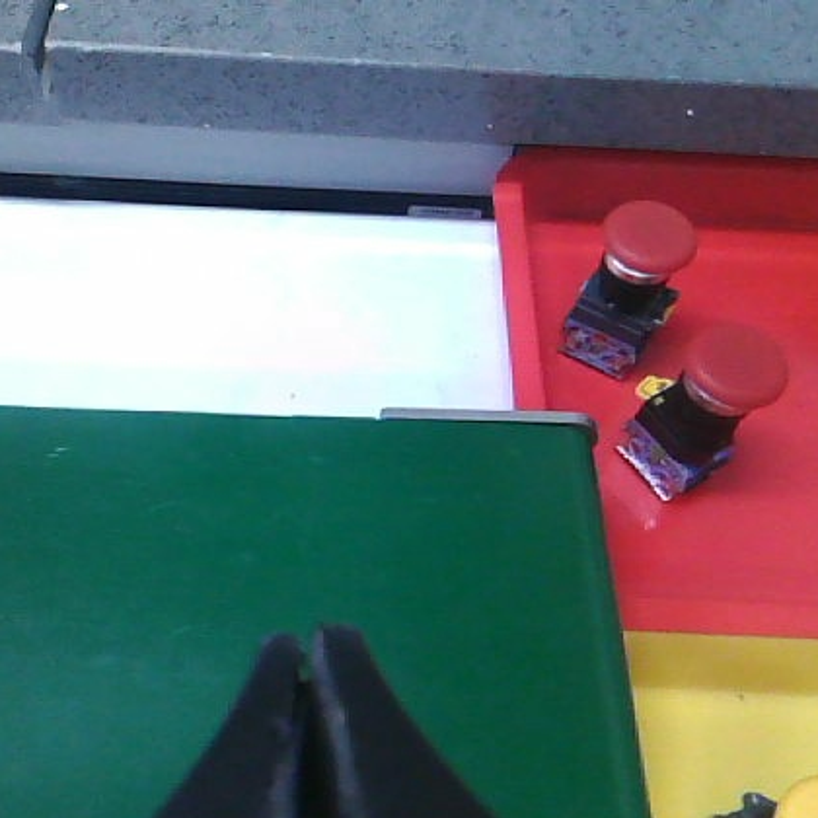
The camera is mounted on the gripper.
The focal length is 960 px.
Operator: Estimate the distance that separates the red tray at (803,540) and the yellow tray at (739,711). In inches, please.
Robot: Estimated: 3.3 inches.
